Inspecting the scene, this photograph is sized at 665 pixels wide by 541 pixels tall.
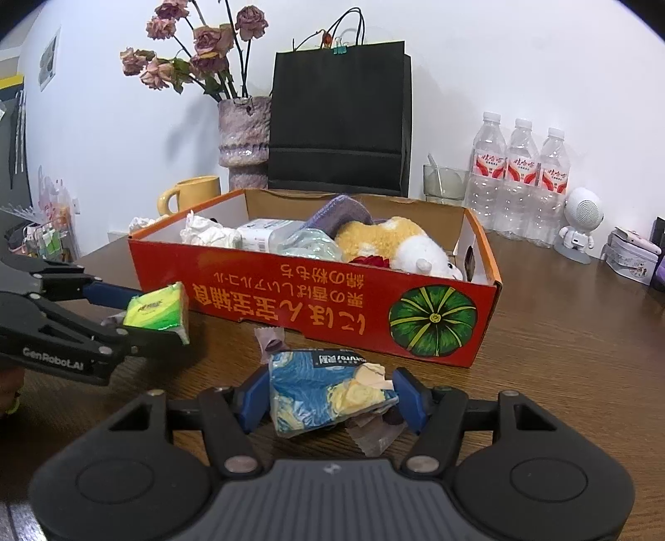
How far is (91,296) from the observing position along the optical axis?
0.627 ft

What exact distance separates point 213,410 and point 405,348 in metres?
0.166

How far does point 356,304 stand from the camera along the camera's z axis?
21.2cm

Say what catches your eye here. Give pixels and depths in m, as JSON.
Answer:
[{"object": "plush toy", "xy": [399, 246], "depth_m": 0.305}, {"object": "blue-and-yellow tissue pack", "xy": [324, 387], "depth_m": 0.138}]

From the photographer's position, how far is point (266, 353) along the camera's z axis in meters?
0.221

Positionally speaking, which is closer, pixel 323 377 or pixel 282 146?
pixel 323 377

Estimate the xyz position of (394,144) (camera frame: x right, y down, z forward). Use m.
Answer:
(0.100, -0.250, 0.448)

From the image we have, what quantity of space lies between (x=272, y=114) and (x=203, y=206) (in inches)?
10.69

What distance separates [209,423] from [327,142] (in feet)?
1.720

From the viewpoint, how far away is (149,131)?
770 millimetres

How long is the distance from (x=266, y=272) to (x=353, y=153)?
1.183 feet

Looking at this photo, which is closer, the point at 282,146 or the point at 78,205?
the point at 282,146

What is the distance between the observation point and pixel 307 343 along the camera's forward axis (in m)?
0.240

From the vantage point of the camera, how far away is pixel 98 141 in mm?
885

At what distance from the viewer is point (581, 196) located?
15.55 inches

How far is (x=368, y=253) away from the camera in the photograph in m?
0.310

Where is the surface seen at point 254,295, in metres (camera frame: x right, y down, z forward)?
(-0.061, -0.003, 0.237)

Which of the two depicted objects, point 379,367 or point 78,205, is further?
point 78,205
